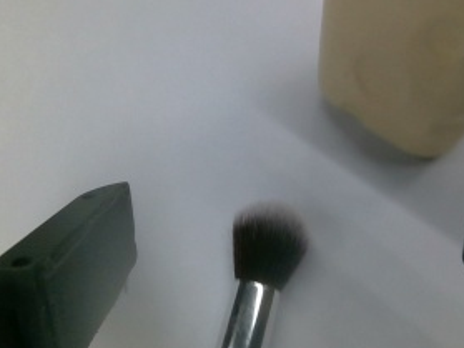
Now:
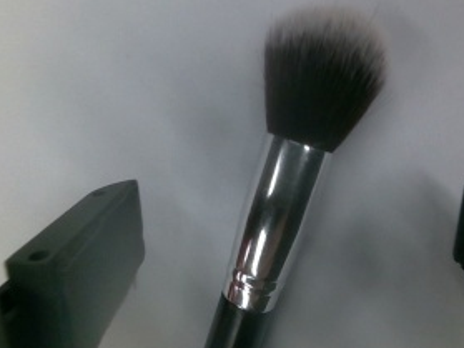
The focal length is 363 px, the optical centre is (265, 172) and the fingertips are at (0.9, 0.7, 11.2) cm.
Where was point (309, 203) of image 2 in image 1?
[268, 325]
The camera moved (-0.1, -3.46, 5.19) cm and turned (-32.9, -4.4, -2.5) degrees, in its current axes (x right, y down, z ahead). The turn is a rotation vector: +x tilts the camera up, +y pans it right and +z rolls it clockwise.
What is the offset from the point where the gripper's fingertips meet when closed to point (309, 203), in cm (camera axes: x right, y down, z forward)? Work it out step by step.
In image 1: (268, 325)
Lens distortion: small
Without the rotation = (268, 325) rotated by (32.9, 4.4, 2.5) degrees = (294, 108)
Parallax in y = 108 - 203 = -95 px
Pixels from centre = 108 - 172 = -64 px
Depth = (focal length · move down - pixels from centre · move ahead) / parallax = (363 · (-3.46) - (-64) · 5.19) / (-95) = (-1255.98 - (-332.16)) / (-95) = -923.82 / (-95) = 9.7 cm
Right of the camera = (x - centre x) · depth / focal length = (309 - 265) · 9.7 / 363 = 1.2 cm
Down from the camera = (y - centre y) · depth / focal length = (203 - 172) · 9.7 / 363 = 0.8 cm
From the fingertips = (right, down, depth) - fingertips = (1.2, 0.8, 9.7) - (0.9, 0.7, 11.2) = (0.3, 0.1, -1.5) cm
Between the fingers? yes
